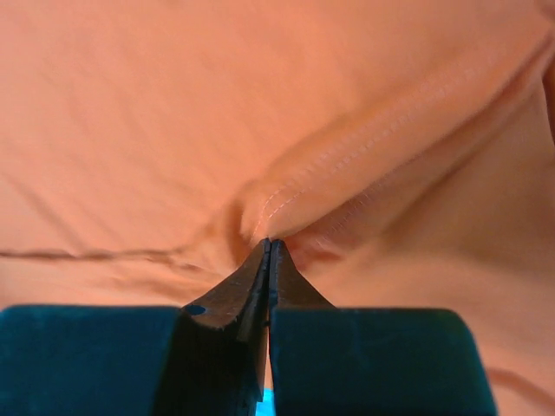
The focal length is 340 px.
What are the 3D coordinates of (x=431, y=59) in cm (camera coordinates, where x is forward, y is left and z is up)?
(12.1, -5.3, 5.3)

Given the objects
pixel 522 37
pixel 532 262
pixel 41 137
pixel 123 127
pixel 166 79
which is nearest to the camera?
pixel 522 37

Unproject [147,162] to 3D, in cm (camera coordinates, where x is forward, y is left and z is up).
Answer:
(18.6, 7.5, 2.4)

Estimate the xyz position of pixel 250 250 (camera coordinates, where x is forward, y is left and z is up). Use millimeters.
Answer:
(182, 18, -23)

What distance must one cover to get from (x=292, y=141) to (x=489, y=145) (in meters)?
0.08

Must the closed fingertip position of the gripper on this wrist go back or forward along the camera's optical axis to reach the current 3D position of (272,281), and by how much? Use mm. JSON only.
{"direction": "back", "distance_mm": 52}

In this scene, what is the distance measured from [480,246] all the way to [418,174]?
0.132ft

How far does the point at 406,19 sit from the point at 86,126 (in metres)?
0.17

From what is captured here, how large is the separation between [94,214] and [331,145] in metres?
0.17

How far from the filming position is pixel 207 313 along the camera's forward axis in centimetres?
7.3

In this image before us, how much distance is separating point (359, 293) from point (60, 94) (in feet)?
0.64

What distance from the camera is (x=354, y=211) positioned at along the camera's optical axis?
149 millimetres

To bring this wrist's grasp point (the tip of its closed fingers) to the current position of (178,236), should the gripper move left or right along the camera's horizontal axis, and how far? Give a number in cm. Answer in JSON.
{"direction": "left", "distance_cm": 5.7}

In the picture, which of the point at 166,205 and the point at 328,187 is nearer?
the point at 328,187

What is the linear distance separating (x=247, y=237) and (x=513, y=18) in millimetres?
139

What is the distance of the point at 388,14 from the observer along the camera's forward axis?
0.396 ft

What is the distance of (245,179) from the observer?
168mm

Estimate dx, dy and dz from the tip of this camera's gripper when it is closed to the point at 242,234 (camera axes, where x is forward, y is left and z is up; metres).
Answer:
(0.030, 0.017, 0.004)

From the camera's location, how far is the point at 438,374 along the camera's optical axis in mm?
30

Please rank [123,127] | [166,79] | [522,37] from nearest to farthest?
[522,37] → [166,79] → [123,127]

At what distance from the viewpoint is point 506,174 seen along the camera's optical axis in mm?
125

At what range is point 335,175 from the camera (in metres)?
0.14

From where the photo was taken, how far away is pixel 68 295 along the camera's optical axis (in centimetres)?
26.7

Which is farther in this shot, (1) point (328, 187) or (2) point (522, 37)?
(1) point (328, 187)

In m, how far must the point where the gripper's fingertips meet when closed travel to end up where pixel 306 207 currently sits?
0.02

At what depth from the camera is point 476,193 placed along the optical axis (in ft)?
0.43
